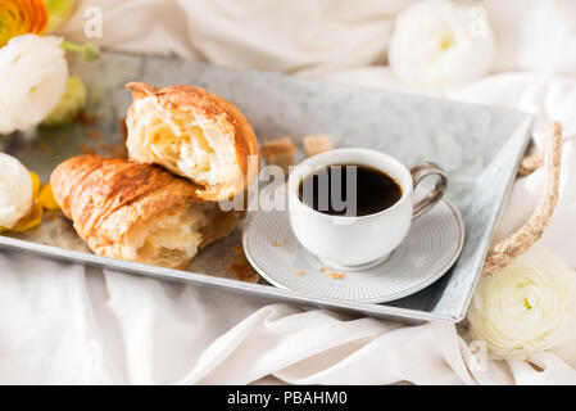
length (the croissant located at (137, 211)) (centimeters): 10.6
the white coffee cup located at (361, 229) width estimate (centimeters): 6.6
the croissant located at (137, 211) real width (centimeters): 5.6
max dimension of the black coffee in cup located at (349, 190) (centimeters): 5.8
